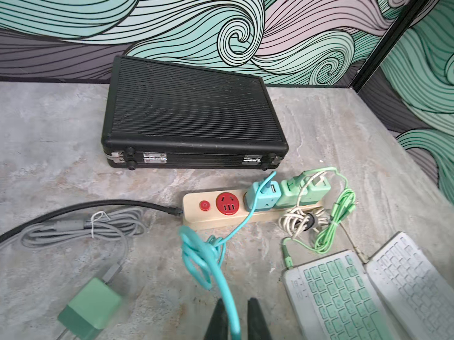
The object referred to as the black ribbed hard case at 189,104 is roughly 0.29 meters long.
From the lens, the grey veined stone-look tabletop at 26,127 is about 0.33 meters away.
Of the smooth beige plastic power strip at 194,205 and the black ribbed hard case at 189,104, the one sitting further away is the black ribbed hard case.
